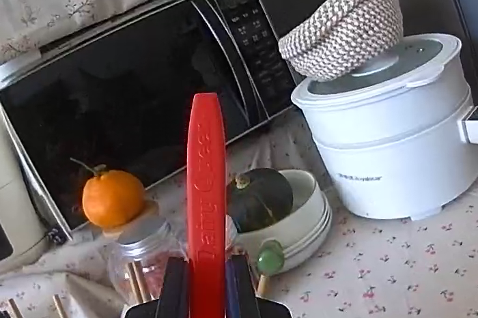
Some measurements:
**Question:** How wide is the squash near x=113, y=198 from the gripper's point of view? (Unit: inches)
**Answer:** 3 in

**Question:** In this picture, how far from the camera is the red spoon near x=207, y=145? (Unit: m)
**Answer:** 0.12 m

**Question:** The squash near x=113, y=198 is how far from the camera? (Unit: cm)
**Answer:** 51 cm

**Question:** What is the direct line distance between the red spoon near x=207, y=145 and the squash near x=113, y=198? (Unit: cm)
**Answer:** 41 cm

